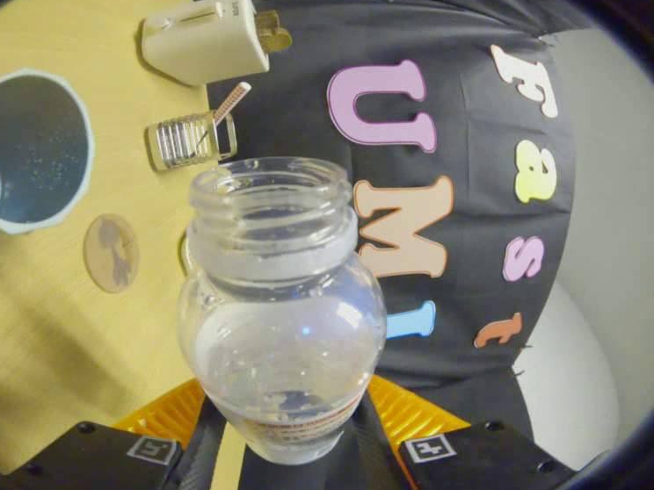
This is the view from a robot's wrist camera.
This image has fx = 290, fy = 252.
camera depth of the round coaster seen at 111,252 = 225 millimeters
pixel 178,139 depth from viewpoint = 307 millimeters
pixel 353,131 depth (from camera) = 744 millimeters
